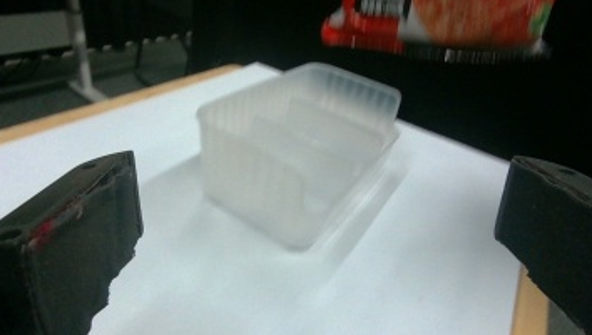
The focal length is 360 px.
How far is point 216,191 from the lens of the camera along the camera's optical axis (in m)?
0.356

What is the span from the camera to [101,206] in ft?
0.240

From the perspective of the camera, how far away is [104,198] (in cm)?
7.4

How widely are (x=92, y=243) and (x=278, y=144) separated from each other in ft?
1.056

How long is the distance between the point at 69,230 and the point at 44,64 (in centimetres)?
240.1

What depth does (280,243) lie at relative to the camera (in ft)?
1.105

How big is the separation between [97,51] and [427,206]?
2.401 metres

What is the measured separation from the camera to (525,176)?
8.5cm

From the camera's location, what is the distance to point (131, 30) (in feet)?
7.546

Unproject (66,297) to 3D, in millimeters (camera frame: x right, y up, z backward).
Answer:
(-40, -23, -63)

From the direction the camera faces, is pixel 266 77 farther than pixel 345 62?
No

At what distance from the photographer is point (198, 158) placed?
1.385ft

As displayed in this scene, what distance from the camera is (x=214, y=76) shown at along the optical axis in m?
0.665

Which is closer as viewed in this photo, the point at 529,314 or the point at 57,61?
the point at 529,314

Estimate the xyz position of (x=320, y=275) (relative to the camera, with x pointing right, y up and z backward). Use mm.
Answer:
(20, -92, -315)

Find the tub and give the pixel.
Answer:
(298, 161)

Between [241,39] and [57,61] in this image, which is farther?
[57,61]

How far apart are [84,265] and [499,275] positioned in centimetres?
37.7
